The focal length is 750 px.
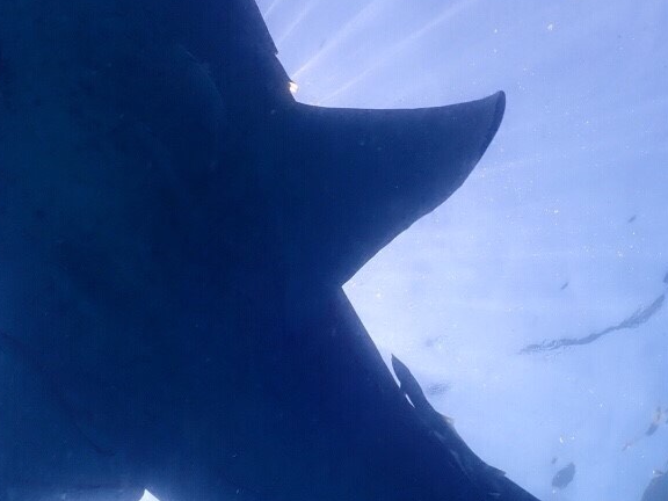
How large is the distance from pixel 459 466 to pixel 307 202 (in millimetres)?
1683

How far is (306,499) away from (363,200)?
1561 millimetres

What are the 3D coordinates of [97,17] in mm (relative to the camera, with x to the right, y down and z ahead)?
(-858, -842, 3017)

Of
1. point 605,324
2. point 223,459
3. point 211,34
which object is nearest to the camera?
point 211,34

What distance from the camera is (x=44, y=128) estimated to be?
121 inches

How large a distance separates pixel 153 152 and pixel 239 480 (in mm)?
1715

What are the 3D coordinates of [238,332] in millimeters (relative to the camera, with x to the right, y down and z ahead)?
(-451, 409, 3676)

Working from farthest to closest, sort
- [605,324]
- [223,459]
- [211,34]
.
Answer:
[605,324] > [223,459] > [211,34]

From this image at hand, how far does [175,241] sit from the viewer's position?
3431mm

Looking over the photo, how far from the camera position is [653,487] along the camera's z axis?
14.7m

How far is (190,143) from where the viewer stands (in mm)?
3283

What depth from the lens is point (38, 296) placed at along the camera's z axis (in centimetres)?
343

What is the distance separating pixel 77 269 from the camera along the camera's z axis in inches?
133

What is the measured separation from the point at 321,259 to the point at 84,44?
4.46 ft

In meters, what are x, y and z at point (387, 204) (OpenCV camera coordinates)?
(0.26, -0.20, 3.55)

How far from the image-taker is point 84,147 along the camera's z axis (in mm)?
3144

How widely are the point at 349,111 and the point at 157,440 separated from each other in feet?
6.23

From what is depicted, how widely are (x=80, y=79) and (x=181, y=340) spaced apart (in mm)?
1224

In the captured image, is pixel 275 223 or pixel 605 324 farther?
pixel 605 324

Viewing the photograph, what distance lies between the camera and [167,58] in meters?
3.10

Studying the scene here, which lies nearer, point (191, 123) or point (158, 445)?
point (191, 123)

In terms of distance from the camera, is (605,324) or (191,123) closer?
(191,123)

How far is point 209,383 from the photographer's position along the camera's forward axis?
12.2ft
